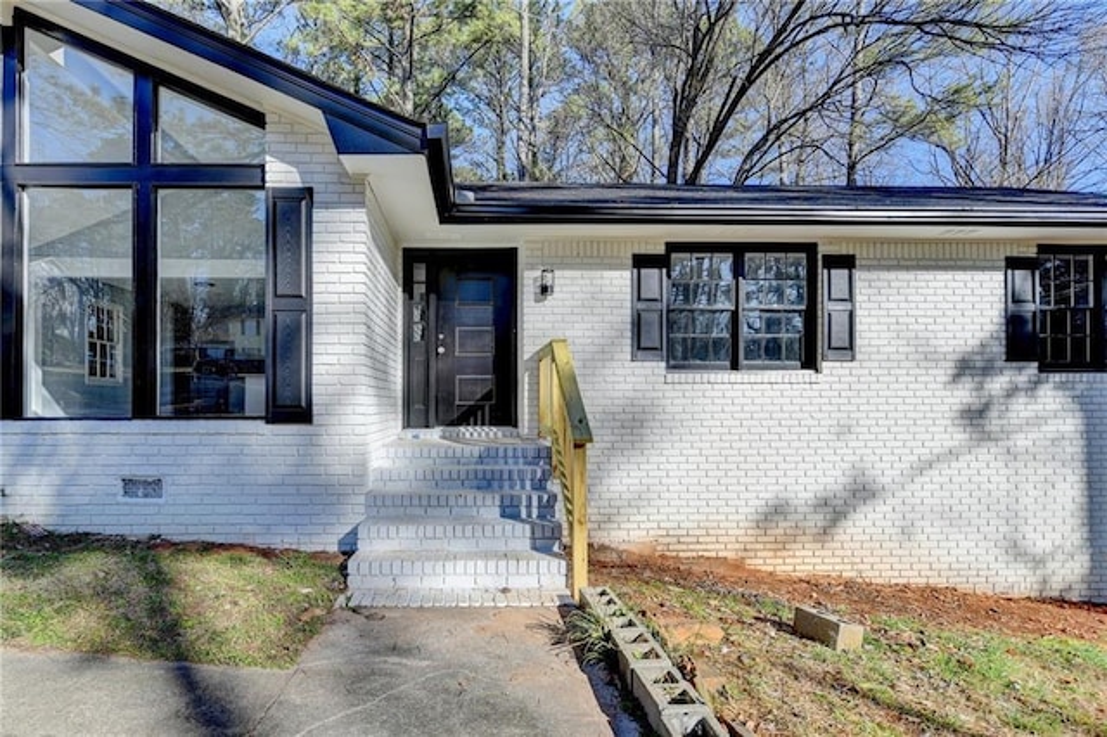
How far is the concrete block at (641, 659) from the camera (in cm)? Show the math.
Edges: (619, 666), (674, 666)
True size: about 26.0 cm
Size in the image = 674 - 619 = 55 px
Focal length: about 620 px
Distance = focal length * true size / size in the image = 620 * 26.0 / 55 = 293.1 cm
